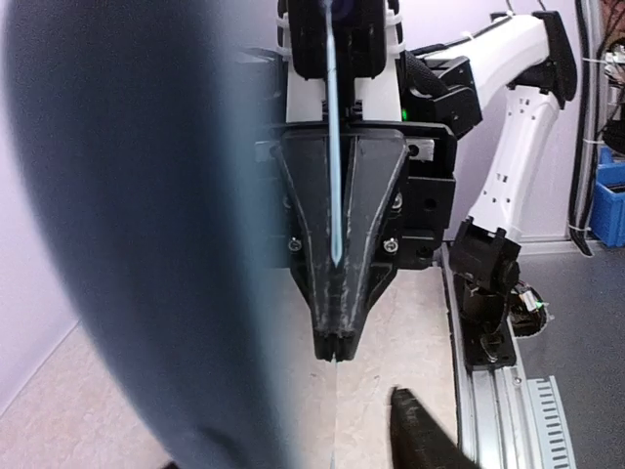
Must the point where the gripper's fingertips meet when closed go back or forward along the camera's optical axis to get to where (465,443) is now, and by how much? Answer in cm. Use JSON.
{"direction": "back", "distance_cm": 3.4}

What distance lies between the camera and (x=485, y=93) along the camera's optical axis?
273mm

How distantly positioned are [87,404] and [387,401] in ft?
1.461

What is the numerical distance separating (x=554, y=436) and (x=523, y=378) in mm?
90

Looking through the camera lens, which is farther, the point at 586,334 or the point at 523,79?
the point at 586,334

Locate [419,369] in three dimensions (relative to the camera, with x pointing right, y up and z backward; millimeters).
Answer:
(136, -173, -407)

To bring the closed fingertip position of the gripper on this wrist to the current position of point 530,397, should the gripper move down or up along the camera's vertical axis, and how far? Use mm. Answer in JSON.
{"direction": "down", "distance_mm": 141}

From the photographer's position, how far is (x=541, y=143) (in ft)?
1.141

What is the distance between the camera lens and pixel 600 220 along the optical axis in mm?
500

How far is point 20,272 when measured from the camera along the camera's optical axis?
49.4 centimetres

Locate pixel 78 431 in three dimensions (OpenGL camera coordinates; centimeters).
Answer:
(-34.3, -28.6, -36.4)

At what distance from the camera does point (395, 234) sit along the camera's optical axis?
142mm

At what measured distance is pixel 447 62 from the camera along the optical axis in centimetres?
23.9

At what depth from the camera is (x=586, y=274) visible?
468 mm

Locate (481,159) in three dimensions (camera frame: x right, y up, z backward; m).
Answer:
(0.297, 0.133, -0.551)

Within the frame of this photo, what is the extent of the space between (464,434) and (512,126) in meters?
0.362

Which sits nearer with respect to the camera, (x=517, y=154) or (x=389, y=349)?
(x=517, y=154)

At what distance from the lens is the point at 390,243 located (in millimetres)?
140

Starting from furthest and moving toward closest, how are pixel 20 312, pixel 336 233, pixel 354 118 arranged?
pixel 20 312, pixel 354 118, pixel 336 233

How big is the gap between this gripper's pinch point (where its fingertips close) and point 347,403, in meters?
0.329

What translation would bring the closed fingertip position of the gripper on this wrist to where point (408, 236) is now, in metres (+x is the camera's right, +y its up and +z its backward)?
(0.042, 0.050, -0.058)

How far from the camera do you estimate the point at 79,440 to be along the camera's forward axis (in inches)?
13.79

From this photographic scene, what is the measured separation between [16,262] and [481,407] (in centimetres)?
79.1

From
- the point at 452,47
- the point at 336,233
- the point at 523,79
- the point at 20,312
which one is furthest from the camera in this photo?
the point at 20,312

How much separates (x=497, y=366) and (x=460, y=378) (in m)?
0.051

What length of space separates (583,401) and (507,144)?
1.079 ft

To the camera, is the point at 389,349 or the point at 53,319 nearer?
the point at 389,349
